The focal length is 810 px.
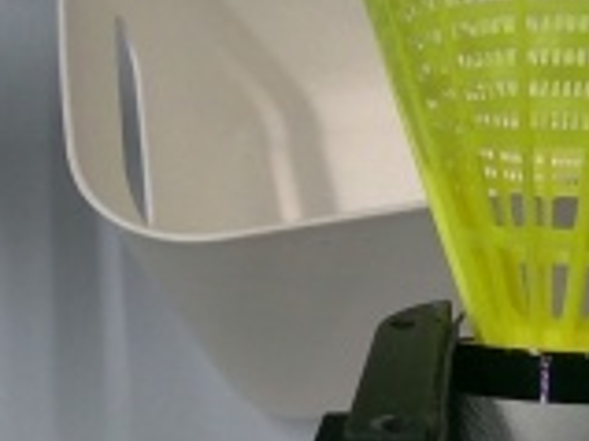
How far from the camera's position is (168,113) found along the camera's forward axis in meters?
0.325

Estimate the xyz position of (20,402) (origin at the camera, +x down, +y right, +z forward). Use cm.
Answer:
(7.4, -10.8, 35.0)

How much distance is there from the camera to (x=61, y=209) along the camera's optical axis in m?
0.401

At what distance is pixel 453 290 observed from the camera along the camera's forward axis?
0.237 m

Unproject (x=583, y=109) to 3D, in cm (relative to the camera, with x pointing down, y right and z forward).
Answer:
(-1.0, 2.6, 7.0)

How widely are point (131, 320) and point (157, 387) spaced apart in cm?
3.5

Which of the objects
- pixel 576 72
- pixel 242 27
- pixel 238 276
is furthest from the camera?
pixel 242 27

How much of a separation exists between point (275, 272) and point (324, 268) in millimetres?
12

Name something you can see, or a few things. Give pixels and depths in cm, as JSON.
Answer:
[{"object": "yellow shuttlecock", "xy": [561, 142], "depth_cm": 7.2}]

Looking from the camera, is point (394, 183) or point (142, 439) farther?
point (394, 183)

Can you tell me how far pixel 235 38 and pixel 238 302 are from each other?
0.180 metres

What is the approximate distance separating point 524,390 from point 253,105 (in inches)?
13.08

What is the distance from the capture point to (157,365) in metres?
0.349

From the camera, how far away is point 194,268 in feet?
0.693

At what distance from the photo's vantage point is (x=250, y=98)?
0.398 m

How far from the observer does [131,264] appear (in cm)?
37.8

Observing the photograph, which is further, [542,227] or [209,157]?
[209,157]

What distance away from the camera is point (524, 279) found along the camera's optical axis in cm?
7.8
